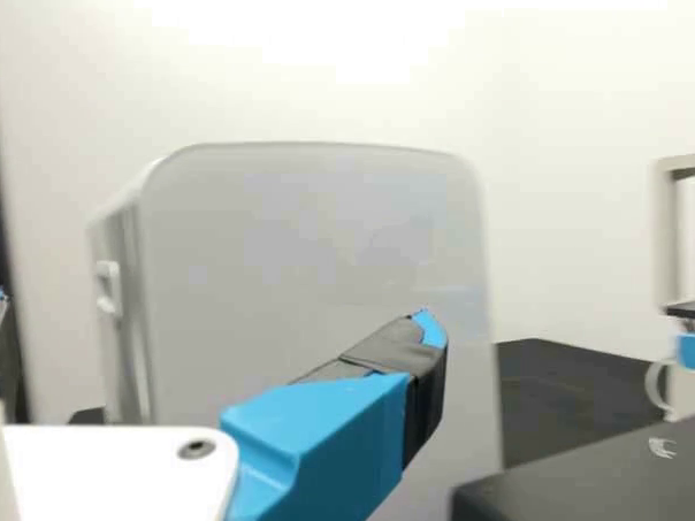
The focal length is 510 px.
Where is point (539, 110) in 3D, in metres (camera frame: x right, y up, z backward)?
(0.434, 0.339, -1.177)

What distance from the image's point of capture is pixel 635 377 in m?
0.91

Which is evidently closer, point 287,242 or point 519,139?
point 287,242

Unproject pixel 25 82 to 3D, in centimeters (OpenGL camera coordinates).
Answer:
(-51.2, 28.4, -84.0)

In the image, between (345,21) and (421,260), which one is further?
(345,21)

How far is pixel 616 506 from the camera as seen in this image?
31.5 centimetres

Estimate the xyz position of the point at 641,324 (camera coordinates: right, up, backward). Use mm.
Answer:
(568, -125, -1000)

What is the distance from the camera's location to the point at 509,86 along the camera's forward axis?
1.20 metres

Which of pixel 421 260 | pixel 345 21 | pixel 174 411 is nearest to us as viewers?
pixel 174 411

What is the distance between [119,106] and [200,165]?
71.5 cm

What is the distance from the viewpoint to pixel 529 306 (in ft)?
4.10

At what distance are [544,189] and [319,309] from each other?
1000 millimetres

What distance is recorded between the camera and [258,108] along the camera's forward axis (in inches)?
38.47

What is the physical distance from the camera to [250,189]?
29.3 centimetres

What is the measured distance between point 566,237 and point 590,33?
414mm

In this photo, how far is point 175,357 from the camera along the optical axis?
0.27m

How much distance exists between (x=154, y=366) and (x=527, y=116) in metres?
1.14

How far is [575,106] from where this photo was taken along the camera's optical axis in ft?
3.59

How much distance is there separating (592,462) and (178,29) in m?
0.91

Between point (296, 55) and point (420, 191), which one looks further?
point (296, 55)

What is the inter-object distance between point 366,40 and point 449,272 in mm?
824

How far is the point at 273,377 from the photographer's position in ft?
0.98

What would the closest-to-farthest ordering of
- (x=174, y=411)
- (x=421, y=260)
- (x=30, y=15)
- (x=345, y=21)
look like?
(x=174, y=411) < (x=421, y=260) < (x=30, y=15) < (x=345, y=21)
